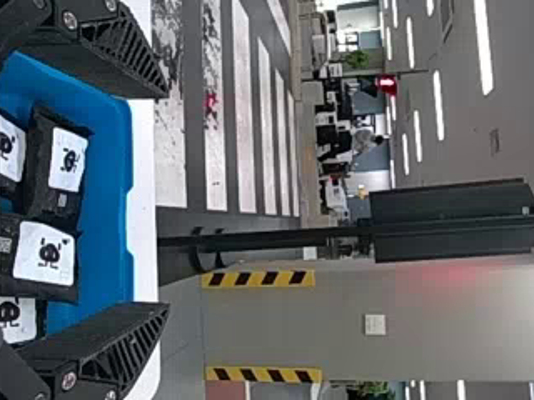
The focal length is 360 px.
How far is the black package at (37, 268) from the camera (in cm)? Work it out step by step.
True size ≈ 7.2 cm
Edge pixels: (35, 298), (41, 224)
Size in the image = √((41 - 35)² + (298 - 224)²) = 74 px
Distance = focal length × true size / size in the image = 360 × 7.2 / 74 = 35.0 cm
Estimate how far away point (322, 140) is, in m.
7.506
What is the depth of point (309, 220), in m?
6.796
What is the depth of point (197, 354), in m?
2.401
